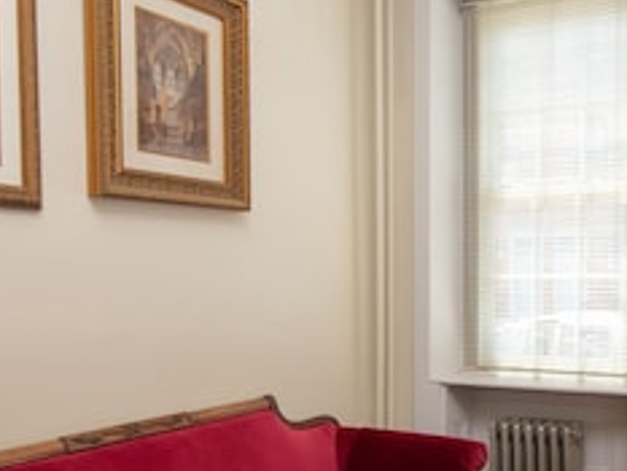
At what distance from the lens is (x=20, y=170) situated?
2479 millimetres

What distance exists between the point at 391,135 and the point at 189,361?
1.54 meters

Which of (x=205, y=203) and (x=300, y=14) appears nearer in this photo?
(x=205, y=203)

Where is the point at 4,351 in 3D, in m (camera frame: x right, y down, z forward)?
(-0.83, 0.34, 2.41)

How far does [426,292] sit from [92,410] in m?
1.64

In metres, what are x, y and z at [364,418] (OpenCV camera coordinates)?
(0.27, 0.90, 3.72)

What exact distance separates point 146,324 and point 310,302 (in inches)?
34.4

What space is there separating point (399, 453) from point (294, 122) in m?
1.47

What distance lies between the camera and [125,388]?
2.71 metres

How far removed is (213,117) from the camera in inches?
120

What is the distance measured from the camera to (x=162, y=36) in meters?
2.89

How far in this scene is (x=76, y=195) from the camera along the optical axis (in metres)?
2.63

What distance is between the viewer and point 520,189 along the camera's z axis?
365 centimetres

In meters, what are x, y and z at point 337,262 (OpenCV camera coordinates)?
(0.14, 0.13, 3.63)

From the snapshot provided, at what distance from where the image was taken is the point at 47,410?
98.4 inches

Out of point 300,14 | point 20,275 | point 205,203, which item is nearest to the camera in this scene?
point 20,275

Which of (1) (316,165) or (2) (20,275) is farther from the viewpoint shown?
(1) (316,165)

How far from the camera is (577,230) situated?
3.45 metres

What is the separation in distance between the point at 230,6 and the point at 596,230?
5.88 ft

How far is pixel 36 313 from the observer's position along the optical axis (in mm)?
2497

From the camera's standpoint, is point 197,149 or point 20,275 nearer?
point 20,275

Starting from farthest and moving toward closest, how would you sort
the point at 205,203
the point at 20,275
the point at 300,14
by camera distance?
the point at 300,14, the point at 205,203, the point at 20,275

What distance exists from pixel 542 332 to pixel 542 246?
0.42 metres
